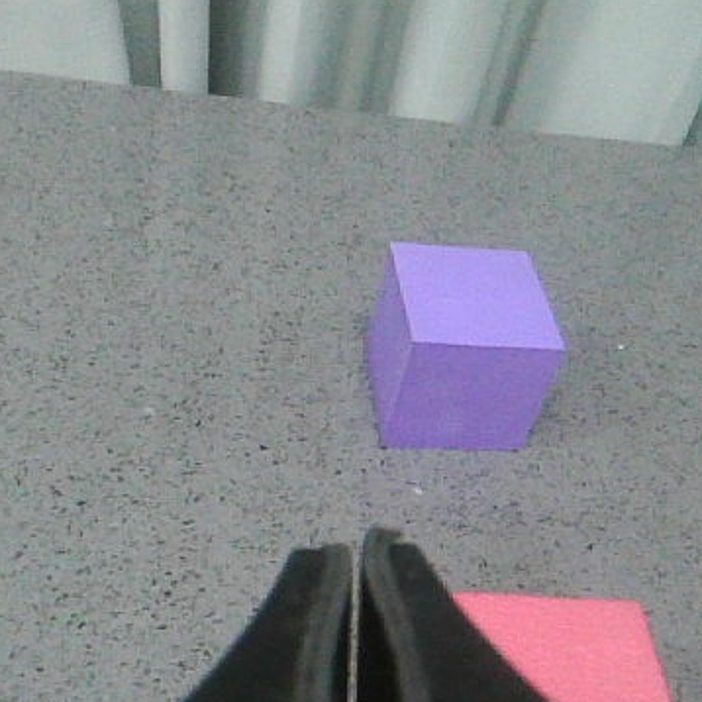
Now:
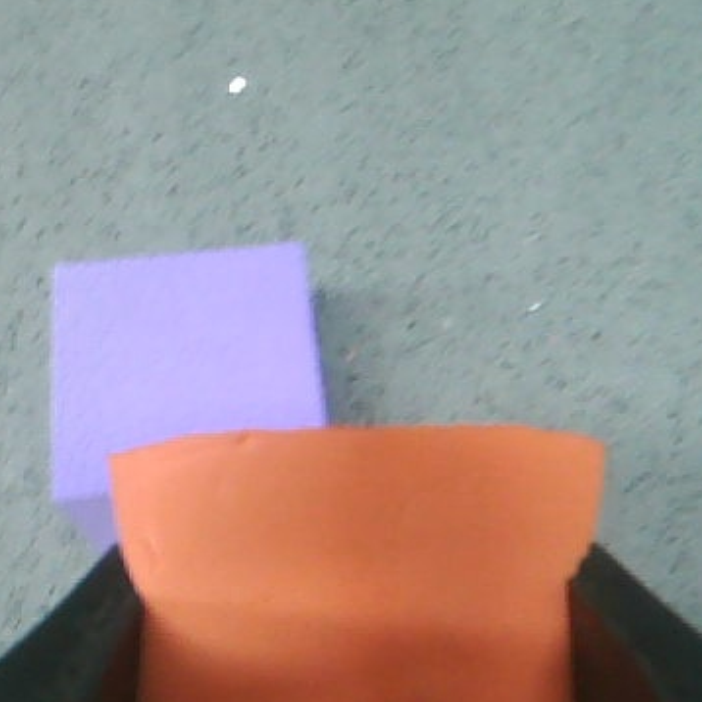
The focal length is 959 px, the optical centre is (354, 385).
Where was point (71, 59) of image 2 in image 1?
[312, 184]
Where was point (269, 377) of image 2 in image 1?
[524, 304]
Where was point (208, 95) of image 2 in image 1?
[402, 213]
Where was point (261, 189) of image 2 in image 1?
hidden
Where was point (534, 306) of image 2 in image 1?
[621, 344]
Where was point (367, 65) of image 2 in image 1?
[498, 213]
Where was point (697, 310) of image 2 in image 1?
out of view
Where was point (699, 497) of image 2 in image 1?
out of view
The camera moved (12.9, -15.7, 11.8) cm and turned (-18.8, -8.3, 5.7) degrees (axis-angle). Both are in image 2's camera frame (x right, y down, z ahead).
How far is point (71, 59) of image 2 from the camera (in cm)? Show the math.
Same point in image 1: (312, 184)
Lens distortion: small
Without the rotation = (312, 184) rotated by (18.8, 8.3, -5.7) degrees = (416, -185)
Parallax in x = 416 - 71 = 345 px
Pixels from centre = 416 - 354 = 62 px
Depth = (focal length * move right - pixels from centre * move ahead) / parallax = (959 * 12.9 - 62 * 11.8) / 345 = (12371.1 - 731.6) / 345 = 11639.5 / 345 = 33.7 cm
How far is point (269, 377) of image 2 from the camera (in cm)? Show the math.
Same point in image 1: (524, 304)
Lens distortion: small
Without the rotation = (524, 304) rotated by (18.8, 8.3, -5.7) degrees = (669, -72)
Parallax in y = -72 - 377 = -449 px
Pixels from centre = -72 - 385 = -457 px
Depth = (focal length * move down - pixels from centre * move ahead) / parallax = (959 * (-15.7) - (-457) * 11.8) / (-449) = (-15056.3 - (-5392.6)) / (-449) = -9663.7 / (-449) = 21.5 cm
